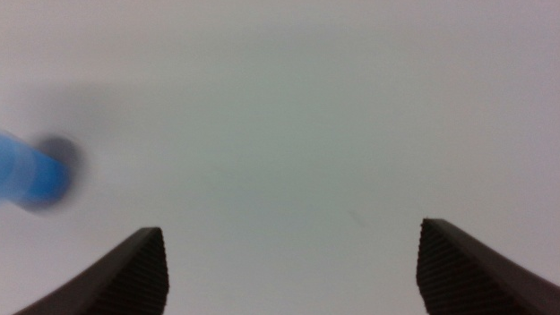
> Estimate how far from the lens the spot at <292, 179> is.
The camera is 403 millimetres from the spot at <292, 179>.
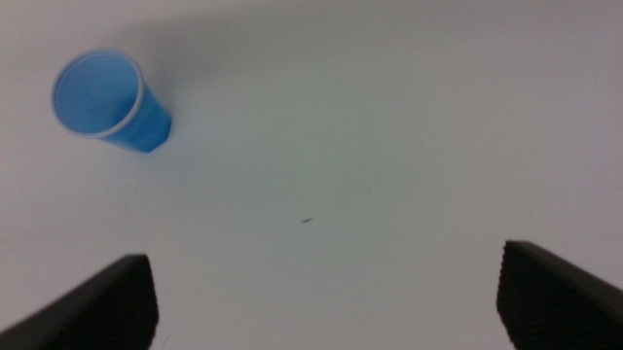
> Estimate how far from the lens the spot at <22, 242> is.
The camera is 376 millimetres from the spot at <22, 242>.
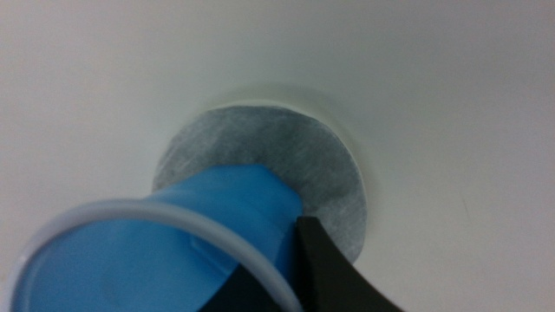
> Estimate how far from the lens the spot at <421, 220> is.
The camera is 138 millimetres from the spot at <421, 220>.
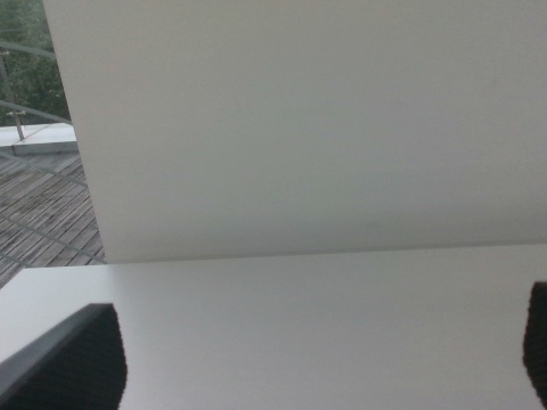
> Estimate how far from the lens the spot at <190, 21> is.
The camera is 562 millimetres from the spot at <190, 21>.
